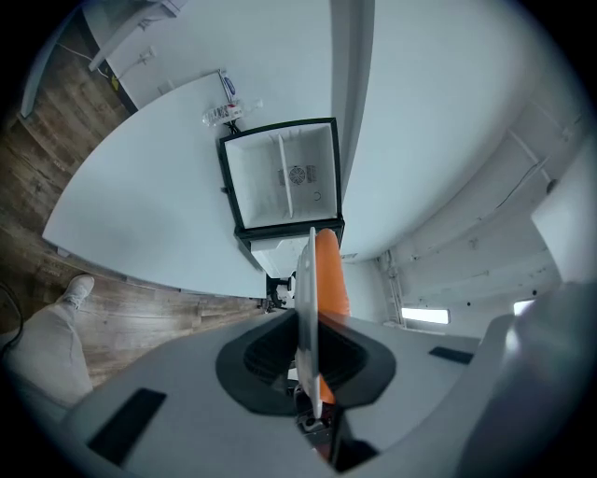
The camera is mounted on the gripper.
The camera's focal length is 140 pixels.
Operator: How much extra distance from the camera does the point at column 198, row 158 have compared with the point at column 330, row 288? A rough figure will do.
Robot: 23 centimeters.
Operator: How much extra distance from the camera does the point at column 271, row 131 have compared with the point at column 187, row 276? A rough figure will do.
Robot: 14 centimeters.
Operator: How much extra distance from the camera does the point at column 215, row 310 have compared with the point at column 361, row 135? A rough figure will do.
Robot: 56 centimeters.
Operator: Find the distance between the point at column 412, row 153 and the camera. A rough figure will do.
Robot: 75 centimeters.
